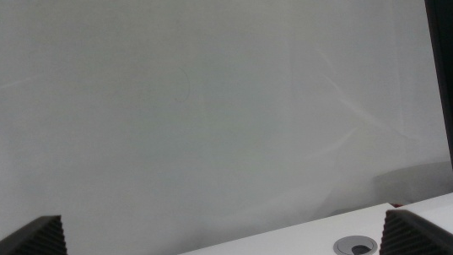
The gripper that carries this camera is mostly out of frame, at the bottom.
> How far across, left or right, is the dark monitor from the jaws? Reply in plain English.
Around 9.6 inches right.
> What is the depth value of the dark monitor? Reply in plain English.
Approximately 15.6 inches.
> In the gripper's frame of reference, is the dark monitor up or down from the jaws' axis, and how much? Reply in plain English.
That's 2.8 inches up, gripper frame.
